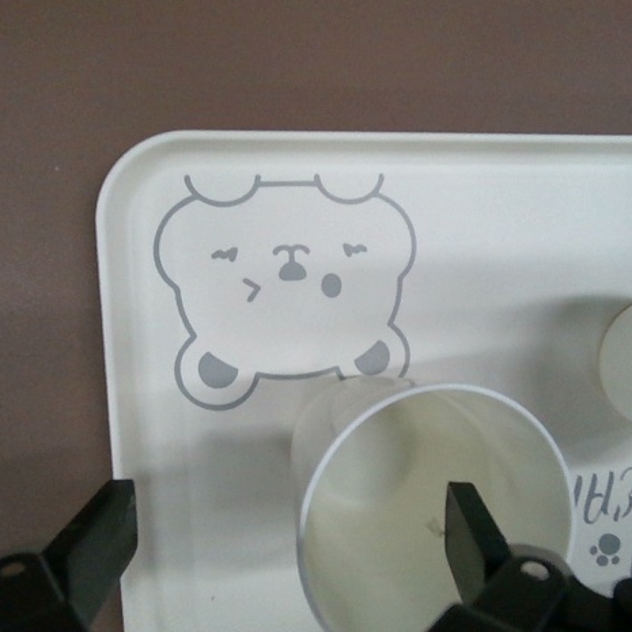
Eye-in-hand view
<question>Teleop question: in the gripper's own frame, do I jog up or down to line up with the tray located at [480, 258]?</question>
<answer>The gripper should go up.</answer>
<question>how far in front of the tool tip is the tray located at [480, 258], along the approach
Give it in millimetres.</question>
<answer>Still 66 millimetres.</answer>
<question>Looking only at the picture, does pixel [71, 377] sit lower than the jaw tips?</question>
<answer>No.</answer>
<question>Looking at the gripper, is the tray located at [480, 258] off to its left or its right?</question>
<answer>Right!</answer>
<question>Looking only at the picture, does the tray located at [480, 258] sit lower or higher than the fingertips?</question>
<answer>In the picture, the tray located at [480, 258] appears higher than the fingertips.</answer>
